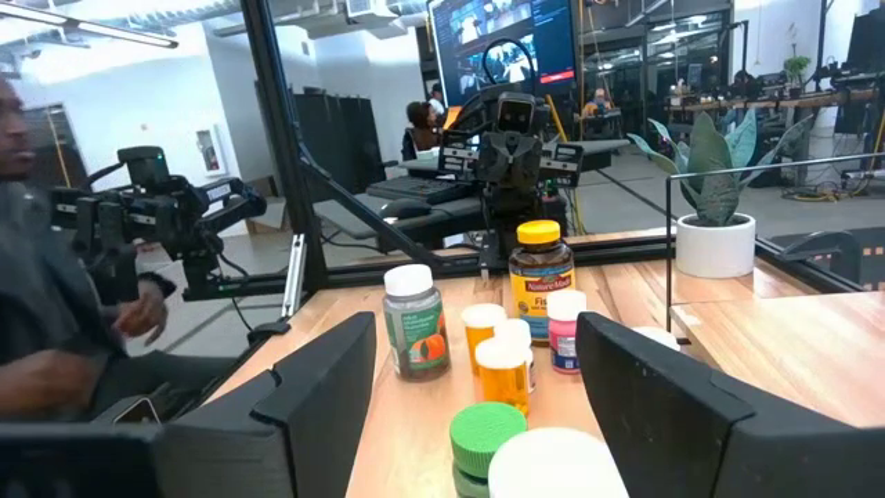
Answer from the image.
The end effector reaches the green cap at [491, 432] with its fingertips after moving 0.7 in to the right, 5.0 in down and 4.1 in forward.
